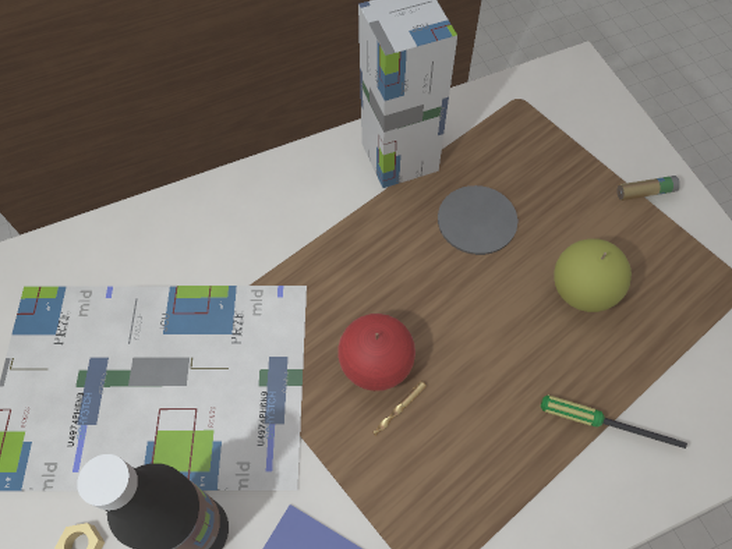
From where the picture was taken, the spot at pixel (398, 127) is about 69 cm away.
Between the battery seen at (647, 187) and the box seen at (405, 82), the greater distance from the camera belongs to the battery.
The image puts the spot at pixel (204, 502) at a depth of 52 cm.
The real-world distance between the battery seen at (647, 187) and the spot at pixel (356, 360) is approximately 39 cm.
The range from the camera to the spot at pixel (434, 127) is 71 cm.
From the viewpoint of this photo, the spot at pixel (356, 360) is 61 cm away.
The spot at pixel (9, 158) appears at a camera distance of 101 cm.
